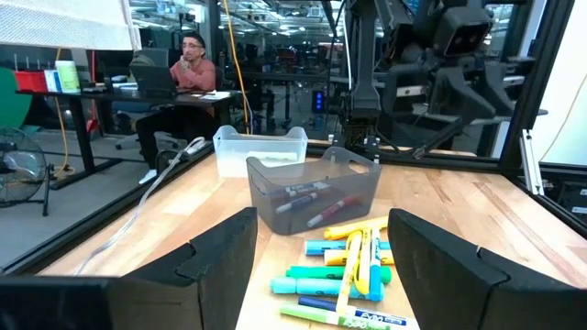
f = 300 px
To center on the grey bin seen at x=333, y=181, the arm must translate right.
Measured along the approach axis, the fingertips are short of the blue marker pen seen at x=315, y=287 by 15.6 centimeters.
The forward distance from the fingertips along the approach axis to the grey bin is 29.7 centimeters.
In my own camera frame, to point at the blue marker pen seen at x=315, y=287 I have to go down.
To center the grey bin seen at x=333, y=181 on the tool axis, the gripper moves 4.2 centimeters to the right and 10.8 centimeters down.
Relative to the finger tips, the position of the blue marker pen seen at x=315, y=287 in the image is lower.
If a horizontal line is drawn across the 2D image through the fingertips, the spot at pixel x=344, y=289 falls below it.
